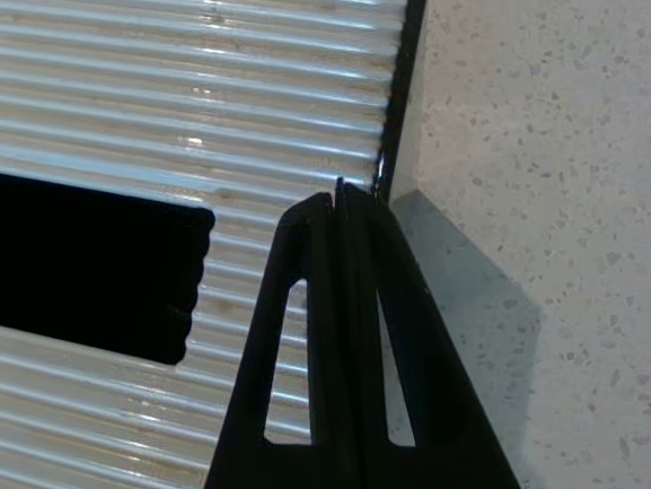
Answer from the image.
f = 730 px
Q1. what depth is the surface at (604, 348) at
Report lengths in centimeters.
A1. ~26.6 cm

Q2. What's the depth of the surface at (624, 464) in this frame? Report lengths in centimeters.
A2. ~25.6 cm

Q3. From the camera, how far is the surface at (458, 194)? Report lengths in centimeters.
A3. ~28.6 cm

